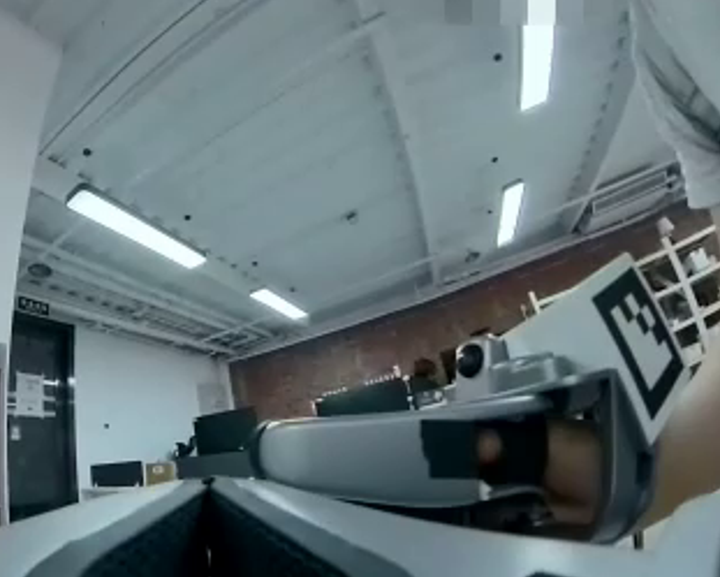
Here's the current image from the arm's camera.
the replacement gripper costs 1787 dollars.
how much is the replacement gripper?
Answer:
1787 dollars
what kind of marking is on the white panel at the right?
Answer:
a black and white square-patterned marker
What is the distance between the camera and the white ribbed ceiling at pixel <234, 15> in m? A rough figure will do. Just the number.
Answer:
1.5
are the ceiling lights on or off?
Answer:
the ceiling lights are on.
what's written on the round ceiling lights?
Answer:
the ceiling lights aren't round, they're long and rectangular, and there's no writing to be seen on them.
